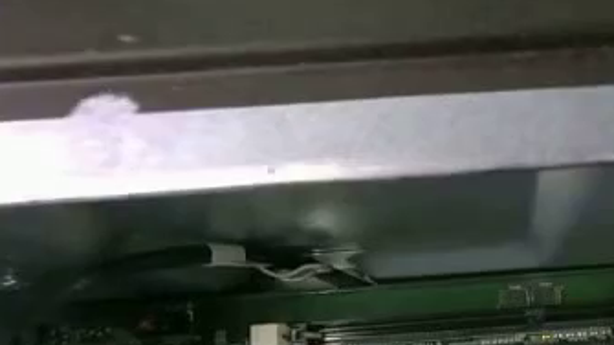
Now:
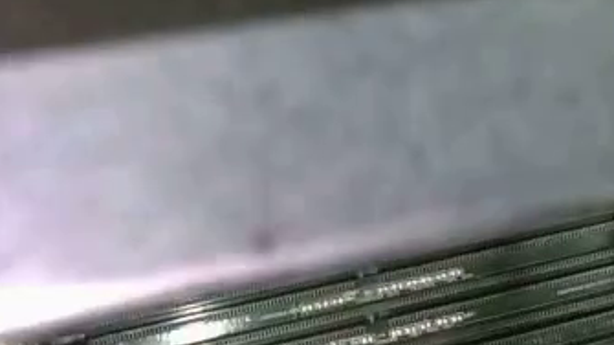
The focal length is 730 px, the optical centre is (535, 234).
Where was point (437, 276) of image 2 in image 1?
[590, 332]
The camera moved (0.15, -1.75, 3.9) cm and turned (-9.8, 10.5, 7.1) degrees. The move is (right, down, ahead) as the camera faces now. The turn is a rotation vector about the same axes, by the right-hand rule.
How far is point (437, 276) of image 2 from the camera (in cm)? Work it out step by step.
In image 1: (590, 332)
Lens distortion: small
Corrected for the turn = (590, 332) rotated by (9.8, -10.5, -7.1) degrees = (460, 207)
Disparity in y = 207 - 276 = -69 px
Pixels from centre = 207 - 234 = -27 px
Depth = (focal length × move down - pixels from centre × move ahead) / disparity = (730 × (-1.75) - (-27) × 3.9) / (-69) = (-1277.5 - (-105.3)) / (-69) = -1172.2 / (-69) = 17.0 cm
